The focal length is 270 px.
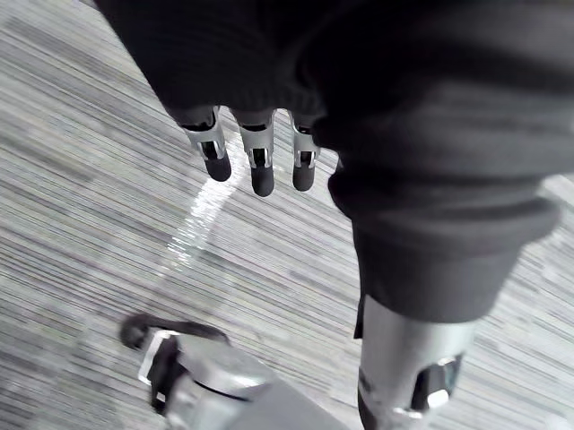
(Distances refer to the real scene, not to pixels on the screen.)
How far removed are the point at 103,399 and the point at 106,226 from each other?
0.977 ft

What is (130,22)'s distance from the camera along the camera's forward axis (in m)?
0.066

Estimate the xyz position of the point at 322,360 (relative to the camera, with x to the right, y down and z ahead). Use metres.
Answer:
(0.057, 0.286, 0.572)

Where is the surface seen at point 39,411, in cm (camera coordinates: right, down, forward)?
(-41.7, 30.5, 43.6)

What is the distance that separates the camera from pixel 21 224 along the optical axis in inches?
18.10

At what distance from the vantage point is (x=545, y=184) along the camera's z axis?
2.481 feet

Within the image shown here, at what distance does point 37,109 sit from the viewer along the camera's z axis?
19.14 inches

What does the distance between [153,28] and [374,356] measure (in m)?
0.115

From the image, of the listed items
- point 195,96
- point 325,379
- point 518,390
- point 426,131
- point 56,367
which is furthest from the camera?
point 518,390

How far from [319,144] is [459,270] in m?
0.048

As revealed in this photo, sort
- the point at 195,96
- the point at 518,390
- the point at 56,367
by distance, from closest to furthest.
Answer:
the point at 195,96, the point at 56,367, the point at 518,390

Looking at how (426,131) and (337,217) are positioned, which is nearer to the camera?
(426,131)

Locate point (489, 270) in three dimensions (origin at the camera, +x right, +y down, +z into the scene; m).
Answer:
(0.047, 0.011, 0.066)

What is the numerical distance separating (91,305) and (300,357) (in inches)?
15.74

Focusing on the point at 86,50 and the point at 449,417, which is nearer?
the point at 86,50

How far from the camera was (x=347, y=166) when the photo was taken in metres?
0.068

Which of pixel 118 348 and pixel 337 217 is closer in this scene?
pixel 118 348

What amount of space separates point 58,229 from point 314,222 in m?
0.473

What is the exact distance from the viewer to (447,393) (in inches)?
3.63

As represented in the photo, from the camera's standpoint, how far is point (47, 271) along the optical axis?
1.517 feet

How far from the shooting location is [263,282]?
0.557 m

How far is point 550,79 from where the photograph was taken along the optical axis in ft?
0.144

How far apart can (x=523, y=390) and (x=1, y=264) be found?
1.154 m
